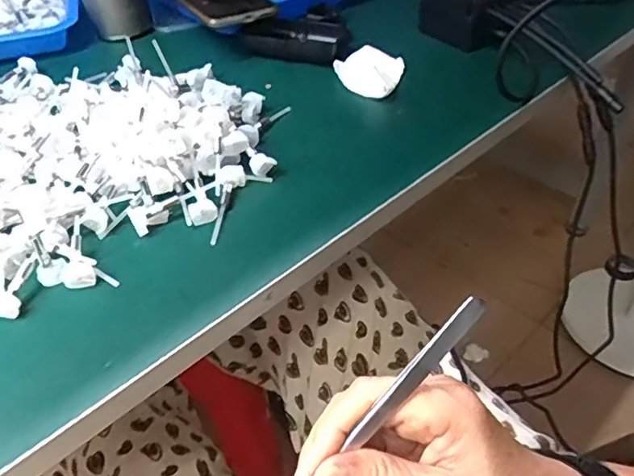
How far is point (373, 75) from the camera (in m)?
0.513
